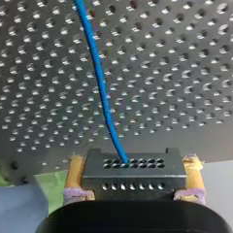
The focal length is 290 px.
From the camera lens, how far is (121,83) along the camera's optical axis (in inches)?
12.63

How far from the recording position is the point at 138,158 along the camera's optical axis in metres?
0.103

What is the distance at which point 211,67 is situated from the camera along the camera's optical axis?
11.81 inches

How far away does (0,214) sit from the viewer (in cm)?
50.5

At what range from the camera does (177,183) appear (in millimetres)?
97

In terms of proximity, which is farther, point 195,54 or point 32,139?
point 32,139

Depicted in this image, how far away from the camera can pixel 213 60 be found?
29.9 cm

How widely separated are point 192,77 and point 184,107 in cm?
3.9

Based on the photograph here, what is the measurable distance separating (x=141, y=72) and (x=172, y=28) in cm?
5.6

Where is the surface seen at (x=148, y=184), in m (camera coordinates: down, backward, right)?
(0.023, -0.097, 0.011)

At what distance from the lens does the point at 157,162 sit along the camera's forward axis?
10.2 cm

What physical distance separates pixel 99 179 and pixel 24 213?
1.484 ft

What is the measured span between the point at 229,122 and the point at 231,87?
1.90 inches

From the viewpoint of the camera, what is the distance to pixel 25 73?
32.3 cm

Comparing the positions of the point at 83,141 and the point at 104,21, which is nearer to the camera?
the point at 104,21

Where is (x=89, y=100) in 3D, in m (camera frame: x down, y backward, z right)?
(-0.018, -0.338, -0.031)

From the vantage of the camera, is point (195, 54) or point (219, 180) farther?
point (219, 180)
